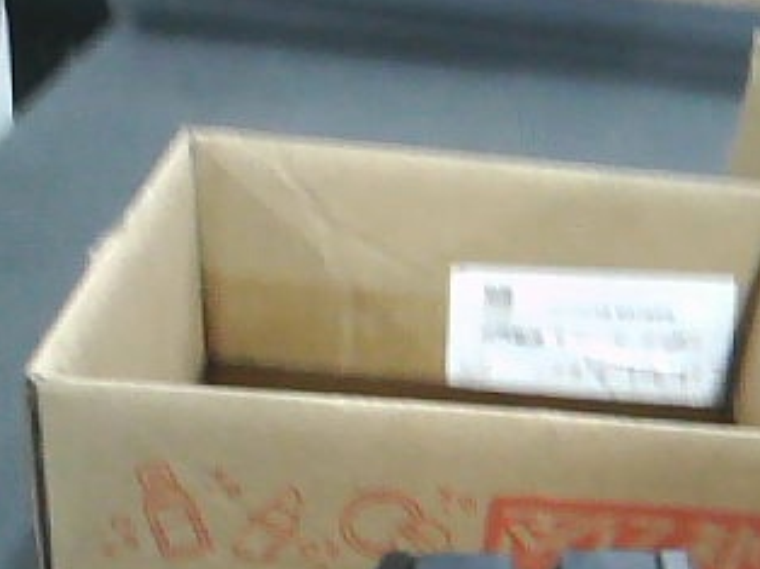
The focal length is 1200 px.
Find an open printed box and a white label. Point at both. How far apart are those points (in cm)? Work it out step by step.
Open printed box: pixel (250, 565), depth ≈ 27.1 cm
White label: pixel (591, 332), depth ≈ 40.3 cm
Offset in the image plane ≈ 9.9 cm
Depth offset = 40.3 − 27.1 = 13.2 cm
Straight-line distance = √(offset in the image plane² + depth offset²) = √(9.9² + 13.2²) = 16.5 cm
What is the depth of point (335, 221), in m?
0.394
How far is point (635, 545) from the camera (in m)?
0.271
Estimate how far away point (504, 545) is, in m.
0.272
